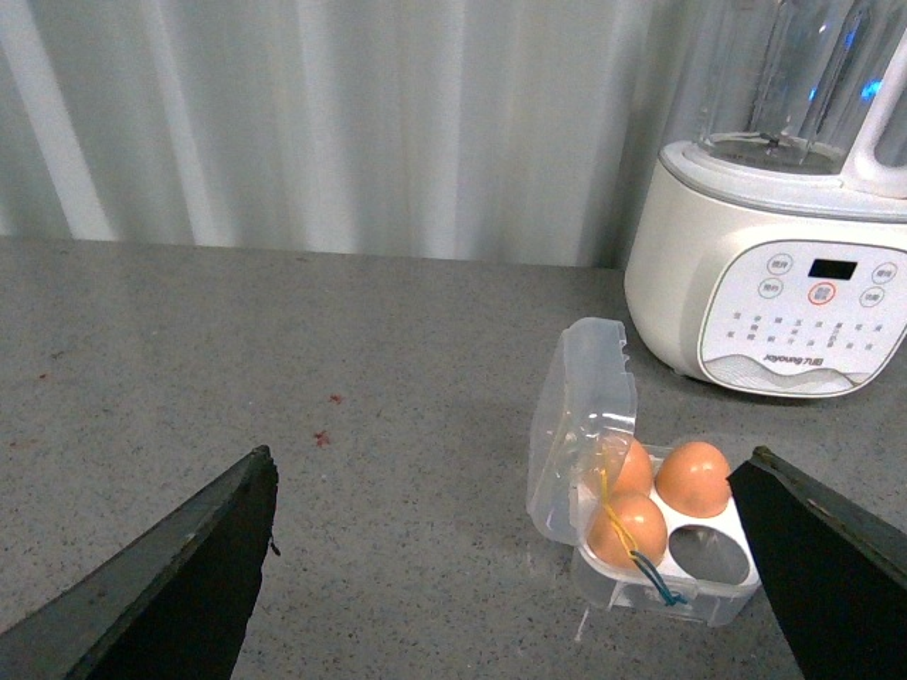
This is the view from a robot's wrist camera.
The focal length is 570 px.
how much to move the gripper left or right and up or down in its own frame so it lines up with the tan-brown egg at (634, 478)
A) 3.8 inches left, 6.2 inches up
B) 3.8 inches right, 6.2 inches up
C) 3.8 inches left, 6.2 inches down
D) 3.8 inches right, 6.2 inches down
D)
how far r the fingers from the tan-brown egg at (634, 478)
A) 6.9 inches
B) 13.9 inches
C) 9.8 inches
C)
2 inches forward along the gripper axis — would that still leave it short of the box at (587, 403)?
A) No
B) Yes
B)
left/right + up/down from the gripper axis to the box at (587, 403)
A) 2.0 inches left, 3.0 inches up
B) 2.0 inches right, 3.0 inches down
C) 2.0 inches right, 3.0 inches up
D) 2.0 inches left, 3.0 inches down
B)
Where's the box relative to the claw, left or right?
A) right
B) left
A)
